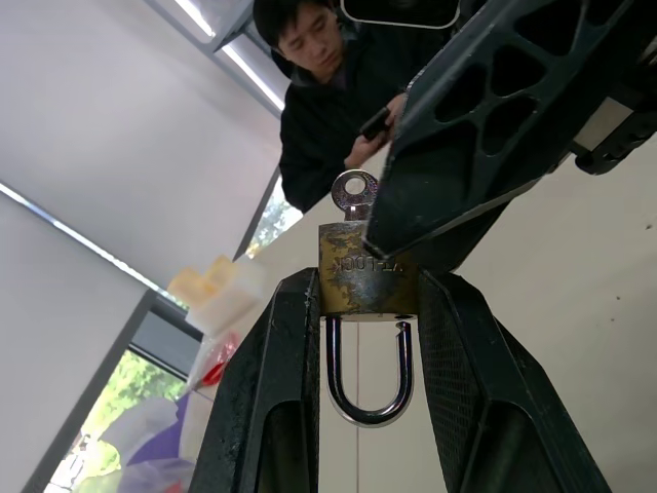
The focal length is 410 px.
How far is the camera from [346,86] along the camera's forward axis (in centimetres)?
97.6

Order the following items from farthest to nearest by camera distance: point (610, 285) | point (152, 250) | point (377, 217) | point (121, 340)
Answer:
point (152, 250), point (121, 340), point (610, 285), point (377, 217)

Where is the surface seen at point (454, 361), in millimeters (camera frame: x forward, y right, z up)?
(69, 21, -19)

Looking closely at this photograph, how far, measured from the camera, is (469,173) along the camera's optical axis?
70 millimetres

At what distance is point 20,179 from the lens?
0.863 metres

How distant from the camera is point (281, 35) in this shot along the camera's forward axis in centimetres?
93.8

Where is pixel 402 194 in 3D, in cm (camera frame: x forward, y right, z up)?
(7.9, 1.4, 1.1)

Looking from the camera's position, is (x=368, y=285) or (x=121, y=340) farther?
(x=121, y=340)

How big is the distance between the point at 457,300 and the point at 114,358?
0.869m

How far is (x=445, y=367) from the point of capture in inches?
2.94

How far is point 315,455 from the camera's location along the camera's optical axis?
0.216ft

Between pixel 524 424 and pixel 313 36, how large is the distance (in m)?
1.029

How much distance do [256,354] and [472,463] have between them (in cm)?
3.9

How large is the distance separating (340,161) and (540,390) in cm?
95.3

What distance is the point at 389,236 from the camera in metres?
0.086

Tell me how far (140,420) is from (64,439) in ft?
1.197

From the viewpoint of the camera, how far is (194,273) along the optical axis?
657 millimetres

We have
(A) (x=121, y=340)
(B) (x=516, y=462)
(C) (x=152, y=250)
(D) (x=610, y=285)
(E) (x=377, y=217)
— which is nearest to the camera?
(B) (x=516, y=462)

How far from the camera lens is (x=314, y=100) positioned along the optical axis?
1025 mm

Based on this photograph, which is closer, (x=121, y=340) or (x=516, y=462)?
(x=516, y=462)

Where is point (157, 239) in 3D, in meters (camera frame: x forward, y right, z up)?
(1.023, -0.434, 0.027)

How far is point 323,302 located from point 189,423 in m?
0.367

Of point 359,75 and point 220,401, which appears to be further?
point 359,75
